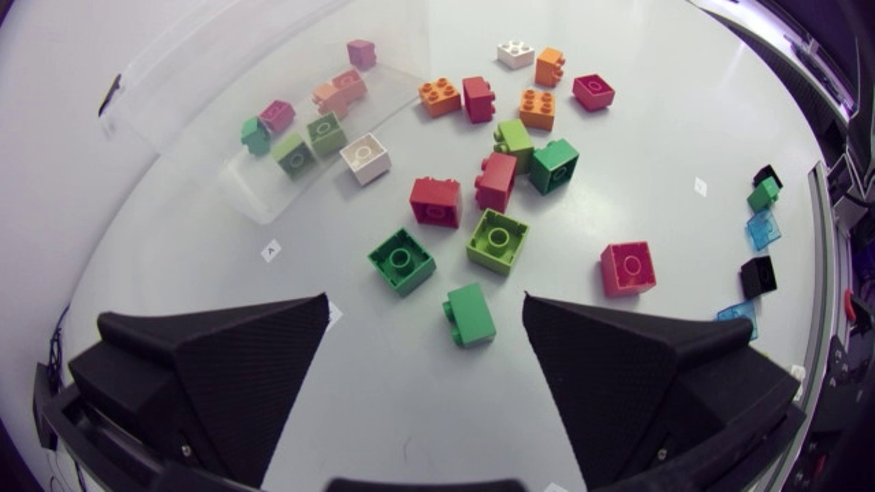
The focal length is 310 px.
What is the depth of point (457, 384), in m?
0.17
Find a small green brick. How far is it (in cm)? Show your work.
Pixel: (469, 313)
Endpoints: (450, 323), (489, 310)
Span in pixels = √((489 - 450)² + (323 - 310)²) = 41 px
Actual span ≈ 2.3 cm
Depth = focal length × actual span / span in pixels = 310 × 2.3 / 41 = 17.4 cm
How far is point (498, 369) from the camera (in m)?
0.17
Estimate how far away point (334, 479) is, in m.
0.15
